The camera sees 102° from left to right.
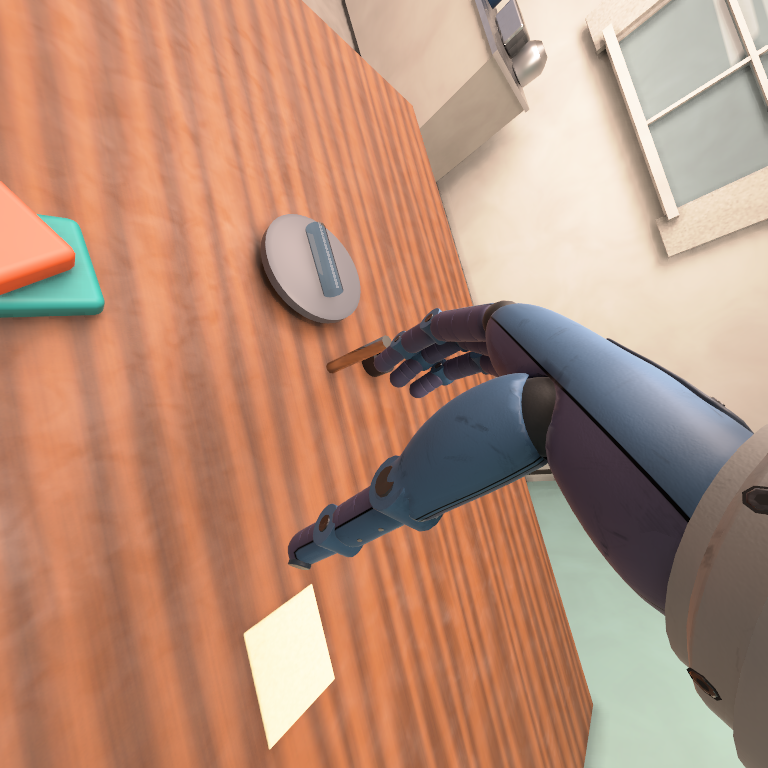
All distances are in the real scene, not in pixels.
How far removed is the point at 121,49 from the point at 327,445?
0.582 metres

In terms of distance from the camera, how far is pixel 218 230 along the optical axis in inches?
16.83

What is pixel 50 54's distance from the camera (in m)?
0.336

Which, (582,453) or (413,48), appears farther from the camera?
(413,48)

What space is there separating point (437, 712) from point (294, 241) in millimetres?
781

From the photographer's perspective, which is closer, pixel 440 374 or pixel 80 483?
pixel 440 374

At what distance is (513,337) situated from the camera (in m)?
0.102

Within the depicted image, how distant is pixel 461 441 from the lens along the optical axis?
8.7 centimetres

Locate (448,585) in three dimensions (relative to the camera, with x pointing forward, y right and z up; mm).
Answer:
(591, 124, -387)

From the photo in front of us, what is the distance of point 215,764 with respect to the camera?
29.2 cm

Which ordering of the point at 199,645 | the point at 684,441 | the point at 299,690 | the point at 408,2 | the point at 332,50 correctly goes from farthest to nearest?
the point at 408,2
the point at 332,50
the point at 299,690
the point at 199,645
the point at 684,441

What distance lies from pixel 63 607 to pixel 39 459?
4.80 inches

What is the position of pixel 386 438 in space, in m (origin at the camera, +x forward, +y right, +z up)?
(0.567, 0.005, -0.100)

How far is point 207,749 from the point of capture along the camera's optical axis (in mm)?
291

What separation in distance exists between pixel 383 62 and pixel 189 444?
3.156 metres

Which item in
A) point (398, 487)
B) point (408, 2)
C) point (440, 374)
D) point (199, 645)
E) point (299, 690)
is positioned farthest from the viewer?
point (408, 2)

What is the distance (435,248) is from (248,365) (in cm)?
71.1

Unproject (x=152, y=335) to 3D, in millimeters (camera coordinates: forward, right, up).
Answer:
(340, -256, 54)

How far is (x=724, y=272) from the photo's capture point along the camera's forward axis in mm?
1903

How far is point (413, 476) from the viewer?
0.098 m

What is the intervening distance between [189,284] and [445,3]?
2.851 metres

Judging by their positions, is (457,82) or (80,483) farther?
(457,82)

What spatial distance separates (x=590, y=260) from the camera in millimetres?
2329
